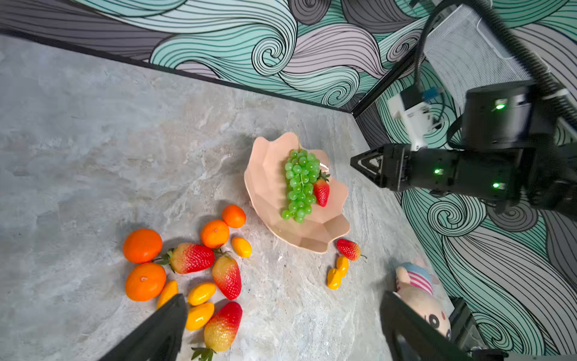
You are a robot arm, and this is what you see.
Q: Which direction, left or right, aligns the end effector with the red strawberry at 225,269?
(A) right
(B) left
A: B
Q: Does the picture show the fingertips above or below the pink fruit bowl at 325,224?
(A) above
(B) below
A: B
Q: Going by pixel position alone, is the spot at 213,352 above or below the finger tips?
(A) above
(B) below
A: B
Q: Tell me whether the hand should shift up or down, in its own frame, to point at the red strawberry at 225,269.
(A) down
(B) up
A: A
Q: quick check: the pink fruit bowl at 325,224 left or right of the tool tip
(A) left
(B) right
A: B
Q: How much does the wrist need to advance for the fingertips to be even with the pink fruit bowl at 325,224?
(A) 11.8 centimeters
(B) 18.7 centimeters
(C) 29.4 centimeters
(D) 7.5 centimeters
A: C
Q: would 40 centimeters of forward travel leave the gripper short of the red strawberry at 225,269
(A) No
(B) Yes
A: A
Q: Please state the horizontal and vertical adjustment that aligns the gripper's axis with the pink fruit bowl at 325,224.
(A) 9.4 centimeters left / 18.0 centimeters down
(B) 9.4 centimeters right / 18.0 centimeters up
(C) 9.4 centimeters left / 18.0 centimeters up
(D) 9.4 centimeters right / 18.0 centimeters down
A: D
